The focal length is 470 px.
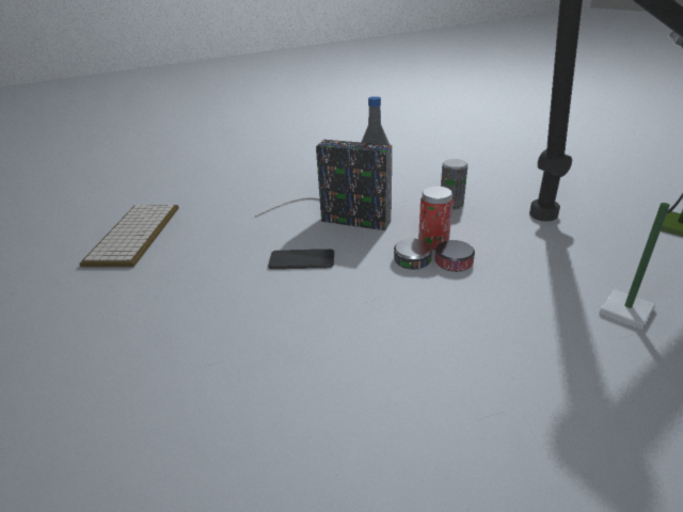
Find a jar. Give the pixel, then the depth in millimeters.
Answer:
[435,216], 1053 millimeters

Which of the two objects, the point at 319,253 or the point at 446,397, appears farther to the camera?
the point at 319,253

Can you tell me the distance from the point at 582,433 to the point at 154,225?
41.62 inches

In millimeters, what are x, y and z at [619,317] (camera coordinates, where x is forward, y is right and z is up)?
(866, 509, -112)

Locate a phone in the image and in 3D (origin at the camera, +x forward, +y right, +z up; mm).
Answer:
(301, 258), at (1085, -92, -6)

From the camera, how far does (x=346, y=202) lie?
1.189m

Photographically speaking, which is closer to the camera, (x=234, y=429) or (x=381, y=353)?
(x=234, y=429)

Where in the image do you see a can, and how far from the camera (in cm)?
(412, 254), 103.1 cm

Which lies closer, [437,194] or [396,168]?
[437,194]

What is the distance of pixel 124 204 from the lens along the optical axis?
139.2 centimetres

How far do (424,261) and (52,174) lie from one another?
134.1 centimetres

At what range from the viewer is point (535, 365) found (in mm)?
791

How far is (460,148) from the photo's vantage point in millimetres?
1659

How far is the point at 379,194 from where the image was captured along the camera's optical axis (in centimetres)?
114.4

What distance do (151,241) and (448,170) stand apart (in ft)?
2.542

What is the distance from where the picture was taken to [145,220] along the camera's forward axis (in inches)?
49.69

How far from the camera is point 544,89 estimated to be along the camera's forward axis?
2.294 m

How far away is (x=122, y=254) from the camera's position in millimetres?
1118

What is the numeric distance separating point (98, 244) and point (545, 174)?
110.9cm

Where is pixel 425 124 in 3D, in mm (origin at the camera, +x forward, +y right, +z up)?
(1910, 339, 533)

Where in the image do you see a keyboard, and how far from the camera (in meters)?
(130,237), 1.186 meters
